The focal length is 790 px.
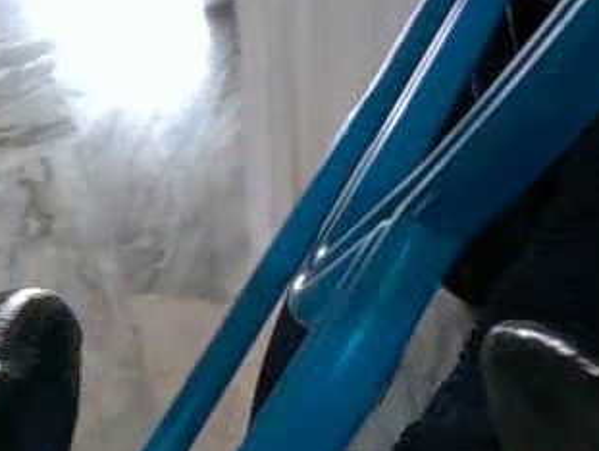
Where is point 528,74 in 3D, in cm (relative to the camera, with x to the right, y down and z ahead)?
(2.3, -1.5, 8.2)

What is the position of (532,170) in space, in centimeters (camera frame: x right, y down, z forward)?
(2.4, -0.6, 8.6)

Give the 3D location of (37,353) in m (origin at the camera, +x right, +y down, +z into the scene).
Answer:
(-0.029, 0.014, 0.083)

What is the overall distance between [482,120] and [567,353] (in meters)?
0.03

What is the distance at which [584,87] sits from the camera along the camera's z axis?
81 mm

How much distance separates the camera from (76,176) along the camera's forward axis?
1.43m

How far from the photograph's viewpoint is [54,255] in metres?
1.27

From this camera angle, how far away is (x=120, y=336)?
1.11 m

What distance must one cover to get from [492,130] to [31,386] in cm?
5.5

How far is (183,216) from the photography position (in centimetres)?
129.0

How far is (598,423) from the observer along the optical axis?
7.8cm

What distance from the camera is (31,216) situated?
1.36 meters

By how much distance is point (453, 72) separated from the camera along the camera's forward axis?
0.14 meters

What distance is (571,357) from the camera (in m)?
0.09
